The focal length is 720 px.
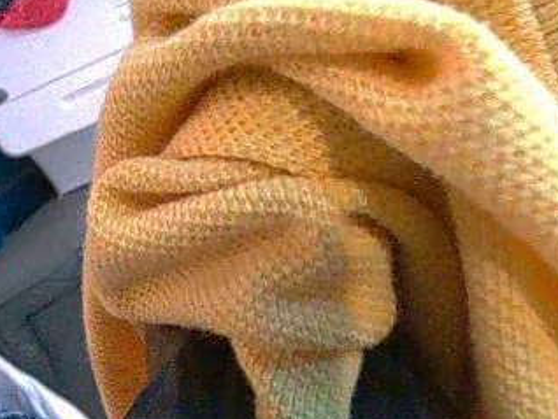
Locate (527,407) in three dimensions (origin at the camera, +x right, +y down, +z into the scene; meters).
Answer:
(0.023, 0.019, 0.066)

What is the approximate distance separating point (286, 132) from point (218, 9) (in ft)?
0.045

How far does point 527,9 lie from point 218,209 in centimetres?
3.8

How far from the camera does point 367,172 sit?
6.6cm

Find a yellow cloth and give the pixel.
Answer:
(536,205)

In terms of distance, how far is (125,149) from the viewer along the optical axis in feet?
0.241

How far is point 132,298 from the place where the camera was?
0.070 m

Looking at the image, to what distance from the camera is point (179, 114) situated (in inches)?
2.80

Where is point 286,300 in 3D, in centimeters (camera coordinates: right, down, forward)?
(0.1, 0.8, 6.3)

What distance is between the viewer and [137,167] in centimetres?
6.9

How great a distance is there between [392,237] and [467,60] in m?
0.018

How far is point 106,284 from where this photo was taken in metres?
0.071

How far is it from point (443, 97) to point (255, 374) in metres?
0.029

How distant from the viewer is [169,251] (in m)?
0.066

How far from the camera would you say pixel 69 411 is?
0.628 m
